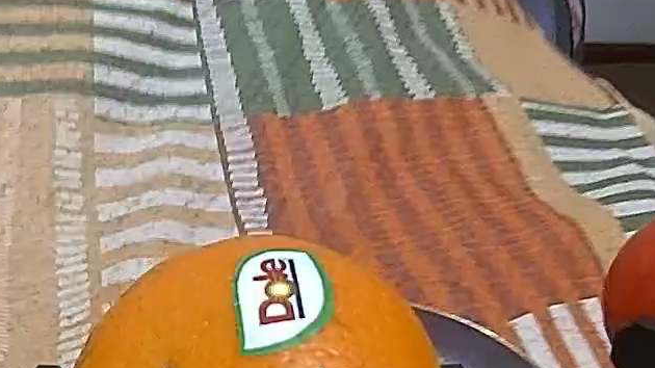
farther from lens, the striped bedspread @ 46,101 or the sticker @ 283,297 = The striped bedspread.
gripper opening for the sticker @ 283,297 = 1.4 centimeters.
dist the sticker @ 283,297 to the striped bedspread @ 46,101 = 30.5 centimeters.
